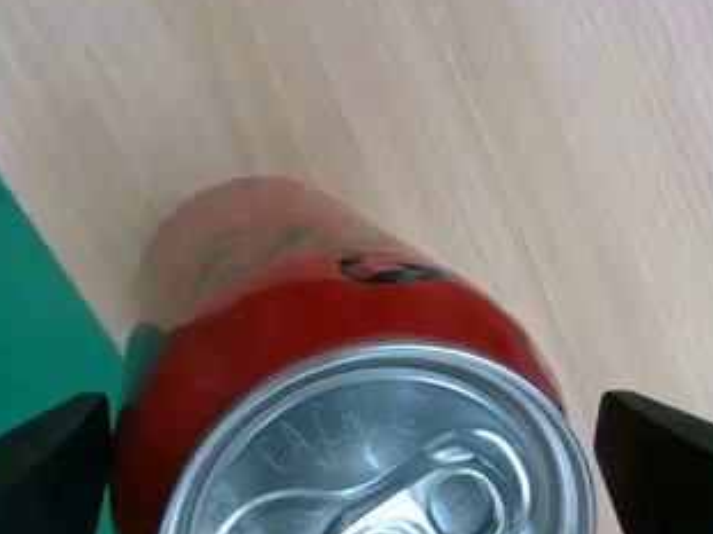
Give an estimate of the distance between the spot at [317, 285] and the red can at [351, 505].
=> about 0.028 m
Give me the difference in range between the spot at [104, 338] and the spot at [351, 37], the first being farther.
=> about 0.048 m
How far into the scene is the red can at [351, 505], counting from the camera?
=> about 0.089 m
Estimate depth: the spot at [317, 285].
=> about 0.097 m
Judging from the image, how far is the spot at [216, 65] from the spot at [597, 65]?
=> about 0.104 m
Can you see whether the spot at [267, 383] or the spot at [597, 65] is farther from the camera?
=> the spot at [597, 65]
What is the direct line distance between the spot at [351, 37] and the spot at [267, 383]?
=> about 0.134 m
